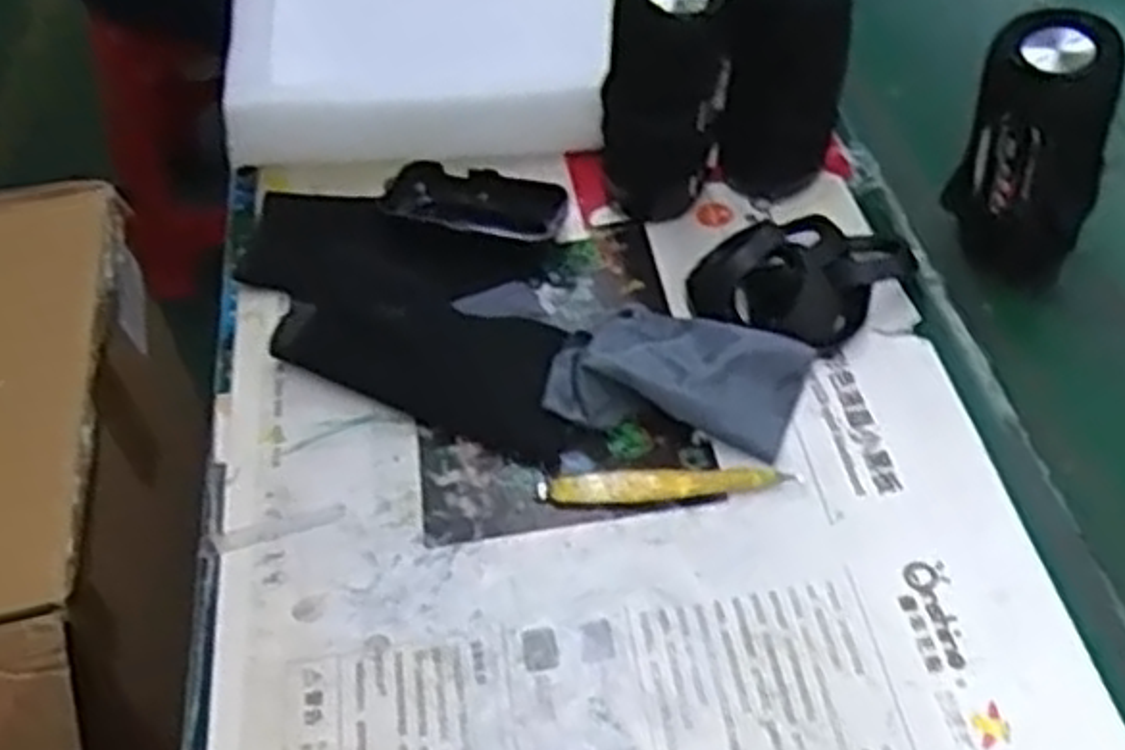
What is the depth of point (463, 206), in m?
0.720
